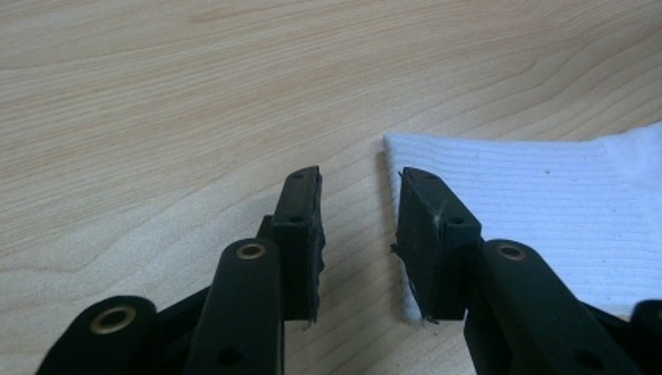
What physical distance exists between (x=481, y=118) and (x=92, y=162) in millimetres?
166

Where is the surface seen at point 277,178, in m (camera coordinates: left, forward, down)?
(0.021, 0.137, -0.003)

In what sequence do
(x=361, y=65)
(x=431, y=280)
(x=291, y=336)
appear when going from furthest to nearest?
(x=361, y=65) → (x=291, y=336) → (x=431, y=280)

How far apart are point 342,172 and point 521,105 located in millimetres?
93

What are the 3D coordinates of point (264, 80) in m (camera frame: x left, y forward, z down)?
(0.031, 0.159, -0.050)

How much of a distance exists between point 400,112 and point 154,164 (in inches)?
4.20

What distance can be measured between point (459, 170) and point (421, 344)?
0.220ft

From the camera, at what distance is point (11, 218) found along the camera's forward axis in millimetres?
124

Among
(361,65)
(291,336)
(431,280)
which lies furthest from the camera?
(361,65)

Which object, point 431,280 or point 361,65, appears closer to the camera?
point 431,280

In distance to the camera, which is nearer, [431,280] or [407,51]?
[431,280]

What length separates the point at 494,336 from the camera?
63 mm

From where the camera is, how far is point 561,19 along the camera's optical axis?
7.54 inches

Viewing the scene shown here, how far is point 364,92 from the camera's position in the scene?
0.160 m

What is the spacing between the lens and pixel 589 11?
0.196 m

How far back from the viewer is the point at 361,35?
177 mm

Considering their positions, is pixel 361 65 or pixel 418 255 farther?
pixel 361 65

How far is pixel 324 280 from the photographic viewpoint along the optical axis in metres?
0.120

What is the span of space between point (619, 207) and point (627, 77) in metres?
0.084

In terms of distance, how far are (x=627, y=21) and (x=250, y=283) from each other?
251 millimetres

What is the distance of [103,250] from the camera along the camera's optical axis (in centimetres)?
12.0

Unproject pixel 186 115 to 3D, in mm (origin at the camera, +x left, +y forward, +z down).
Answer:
(62, 148, -31)

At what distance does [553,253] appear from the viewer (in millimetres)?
125
